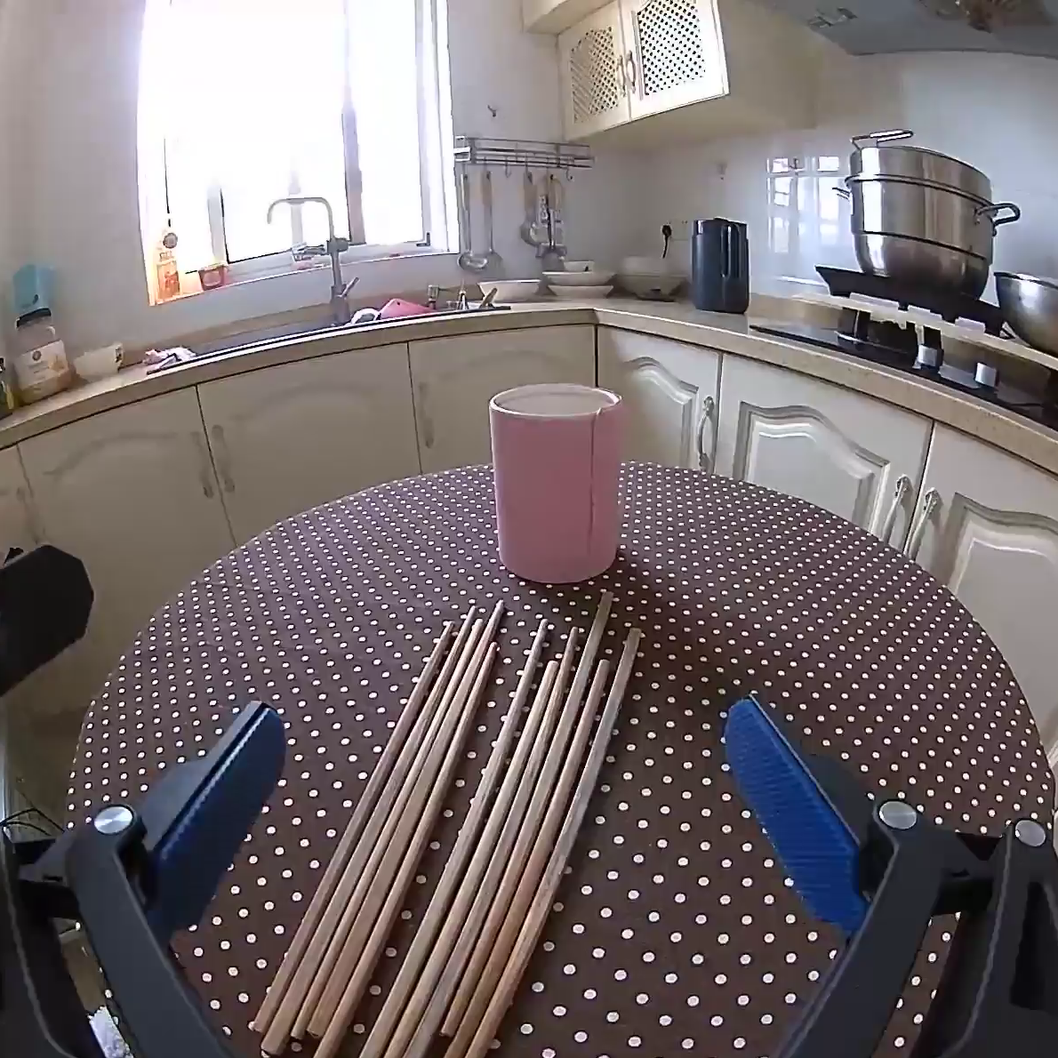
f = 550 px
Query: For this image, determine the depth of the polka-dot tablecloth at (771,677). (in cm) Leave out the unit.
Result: 26.6
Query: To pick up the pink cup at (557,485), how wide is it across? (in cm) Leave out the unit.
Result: 7.8
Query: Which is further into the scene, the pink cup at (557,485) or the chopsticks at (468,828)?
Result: pink cup
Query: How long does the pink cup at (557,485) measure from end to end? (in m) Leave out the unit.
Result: 0.140
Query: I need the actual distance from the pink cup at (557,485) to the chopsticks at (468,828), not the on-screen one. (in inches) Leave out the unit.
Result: 8.0
